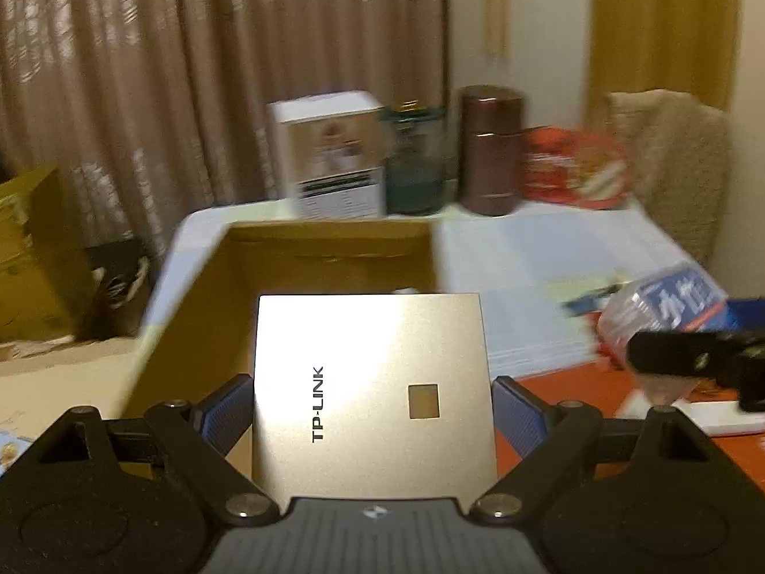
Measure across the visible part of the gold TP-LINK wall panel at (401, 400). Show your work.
Actual span ≈ 7.5 cm
Opposite edges: (254, 402), (491, 399)
Span in the image = √((491 − 254)² + (402 − 399)²) = 237 px
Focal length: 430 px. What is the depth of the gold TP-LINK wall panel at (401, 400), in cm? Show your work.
Depth = focal length × actual span / span in the image = 430 × 7.5 / 237 = 13.6 cm
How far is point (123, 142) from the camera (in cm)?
135.0
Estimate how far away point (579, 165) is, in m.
0.653
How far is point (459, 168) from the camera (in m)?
0.661
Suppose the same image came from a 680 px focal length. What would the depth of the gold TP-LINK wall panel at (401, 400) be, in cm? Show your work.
Depth = focal length × actual span / span in the image = 680 × 7.5 / 237 = 21.5 cm
